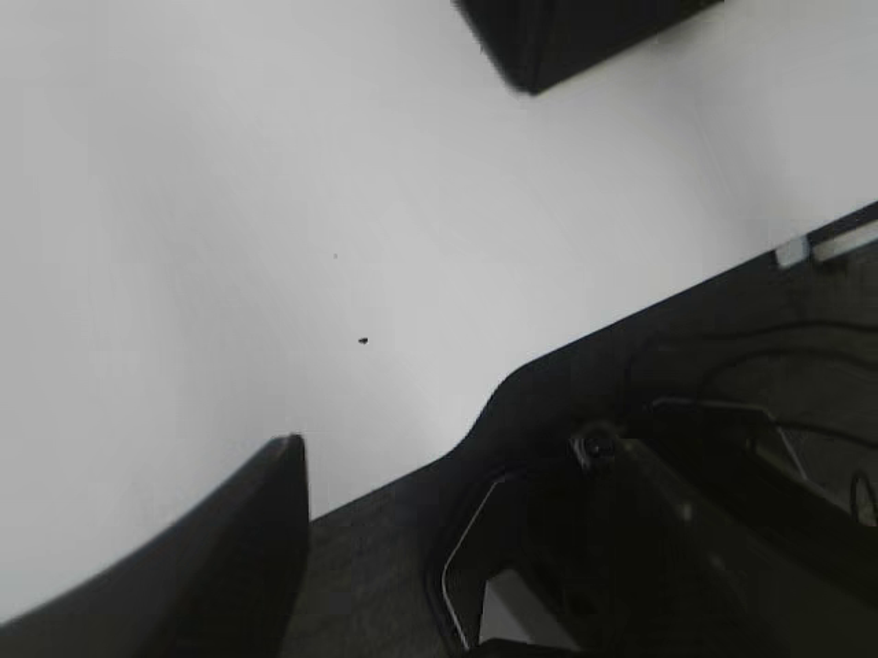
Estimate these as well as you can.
fingertips to the black bag near x=576, y=33 (centimetres): right 6.7; up 8.4; forward 28.7
